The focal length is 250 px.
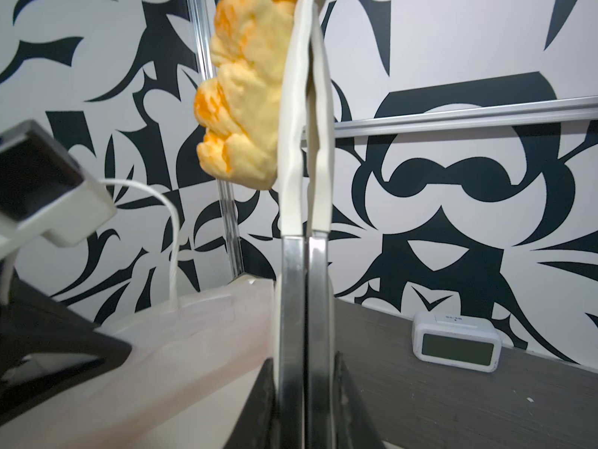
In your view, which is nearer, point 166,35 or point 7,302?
point 7,302

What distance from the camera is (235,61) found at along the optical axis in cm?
12.0

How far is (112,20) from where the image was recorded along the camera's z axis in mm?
517

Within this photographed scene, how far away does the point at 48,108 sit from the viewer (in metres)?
0.451

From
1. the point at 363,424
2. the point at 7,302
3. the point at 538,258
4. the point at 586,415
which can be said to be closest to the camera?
the point at 363,424

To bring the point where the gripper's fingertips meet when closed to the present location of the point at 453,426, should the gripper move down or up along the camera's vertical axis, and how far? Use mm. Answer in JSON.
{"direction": "down", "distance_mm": 229}

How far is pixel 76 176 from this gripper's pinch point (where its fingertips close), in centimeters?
12.8

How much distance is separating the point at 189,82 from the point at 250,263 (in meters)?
0.529

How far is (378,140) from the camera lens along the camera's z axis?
0.540 m

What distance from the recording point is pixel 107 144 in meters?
0.533

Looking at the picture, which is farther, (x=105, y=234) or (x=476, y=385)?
(x=105, y=234)

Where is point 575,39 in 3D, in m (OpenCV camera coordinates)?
(0.399, -0.250, 0.357)

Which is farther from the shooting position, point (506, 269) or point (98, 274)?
point (98, 274)

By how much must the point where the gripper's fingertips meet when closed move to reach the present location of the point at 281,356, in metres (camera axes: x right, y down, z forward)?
(-0.006, -0.015, -0.020)

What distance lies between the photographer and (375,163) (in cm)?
55.9

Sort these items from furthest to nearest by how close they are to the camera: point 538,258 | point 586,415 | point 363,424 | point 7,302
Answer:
point 538,258
point 586,415
point 7,302
point 363,424

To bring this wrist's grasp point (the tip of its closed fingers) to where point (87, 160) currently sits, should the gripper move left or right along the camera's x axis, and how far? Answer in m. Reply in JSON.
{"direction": "left", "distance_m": 0.420}

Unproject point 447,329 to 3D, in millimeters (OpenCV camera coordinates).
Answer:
(263, 175, 437)

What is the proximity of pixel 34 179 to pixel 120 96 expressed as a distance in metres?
0.562

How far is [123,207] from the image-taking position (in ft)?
1.886

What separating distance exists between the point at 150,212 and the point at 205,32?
0.462 metres

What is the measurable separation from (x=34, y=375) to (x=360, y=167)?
561 millimetres

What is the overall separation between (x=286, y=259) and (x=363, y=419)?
4.3 cm

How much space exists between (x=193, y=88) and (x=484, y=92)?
66.9 cm

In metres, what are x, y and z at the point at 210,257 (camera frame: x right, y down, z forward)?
(-0.279, 0.100, 0.797)

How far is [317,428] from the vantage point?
0.073m

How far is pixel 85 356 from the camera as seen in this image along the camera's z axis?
0.165 m
